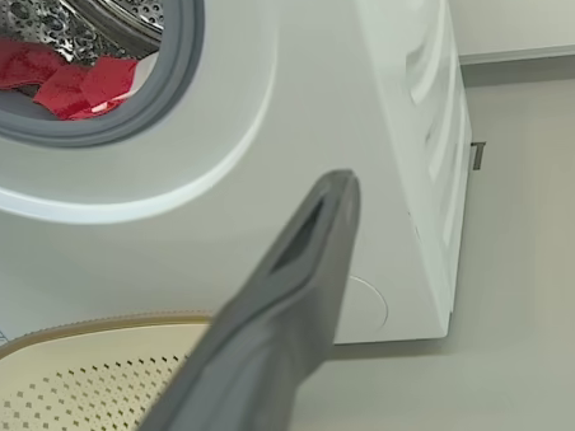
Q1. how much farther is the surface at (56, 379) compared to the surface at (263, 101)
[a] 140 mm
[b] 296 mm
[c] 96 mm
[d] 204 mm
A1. a

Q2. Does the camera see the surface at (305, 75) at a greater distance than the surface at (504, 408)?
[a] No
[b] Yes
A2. a

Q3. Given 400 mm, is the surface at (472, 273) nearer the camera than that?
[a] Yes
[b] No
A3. b

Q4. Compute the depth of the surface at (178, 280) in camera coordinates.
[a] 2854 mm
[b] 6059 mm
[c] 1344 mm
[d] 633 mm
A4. d

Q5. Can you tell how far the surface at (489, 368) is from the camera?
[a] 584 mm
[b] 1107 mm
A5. a

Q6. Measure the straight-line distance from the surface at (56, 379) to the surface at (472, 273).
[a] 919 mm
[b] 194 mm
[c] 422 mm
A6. c

